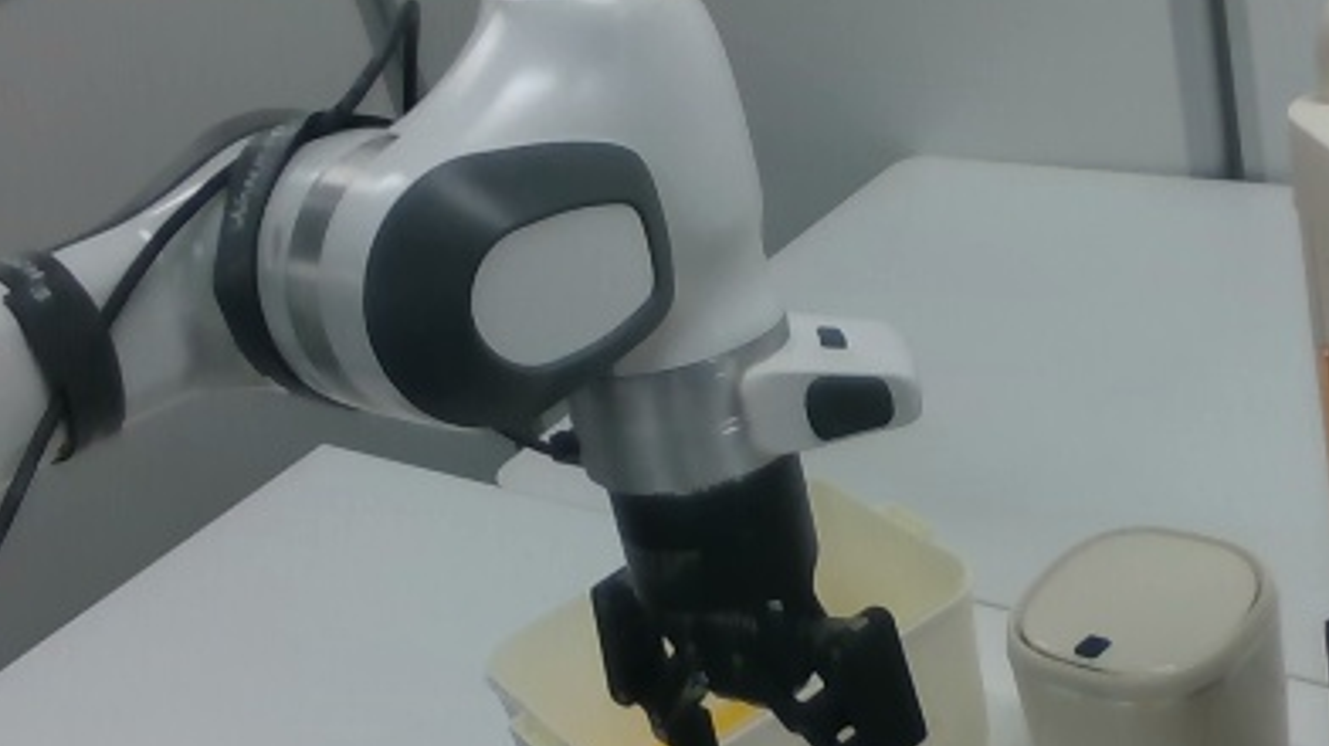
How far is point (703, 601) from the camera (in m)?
0.77
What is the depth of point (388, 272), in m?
0.63
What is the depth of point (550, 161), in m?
0.66
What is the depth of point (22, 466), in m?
0.67
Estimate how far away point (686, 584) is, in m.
0.77
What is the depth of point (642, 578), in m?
0.78
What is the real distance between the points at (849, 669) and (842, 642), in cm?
1.1
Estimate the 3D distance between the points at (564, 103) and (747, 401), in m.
0.13
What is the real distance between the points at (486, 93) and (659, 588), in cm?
20.2
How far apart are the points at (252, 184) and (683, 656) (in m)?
0.25
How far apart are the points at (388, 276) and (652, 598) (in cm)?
19.3
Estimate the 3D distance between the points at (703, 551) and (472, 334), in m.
0.15
